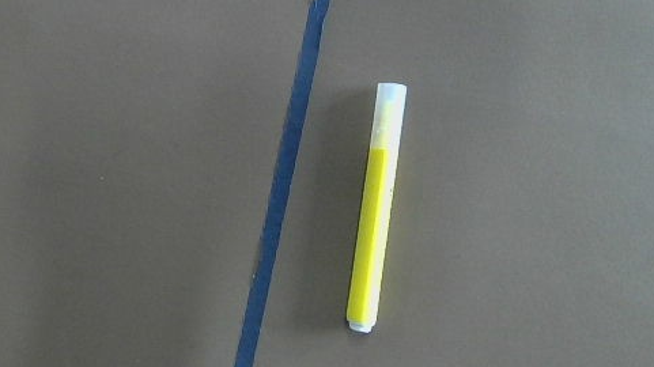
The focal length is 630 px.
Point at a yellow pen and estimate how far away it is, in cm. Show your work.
Position in the image: (362, 307)
Edge pixels: (359, 332), (392, 83)
Span in the image = √((392 - 359)² + (332 - 83)²) = 251 px
True span ≈ 13.3 cm
Depth = focal length · true span / span in the image = 630 · 13.3 / 251 = 33.4 cm
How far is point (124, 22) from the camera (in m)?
0.348
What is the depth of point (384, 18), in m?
0.346
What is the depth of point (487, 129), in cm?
34.3
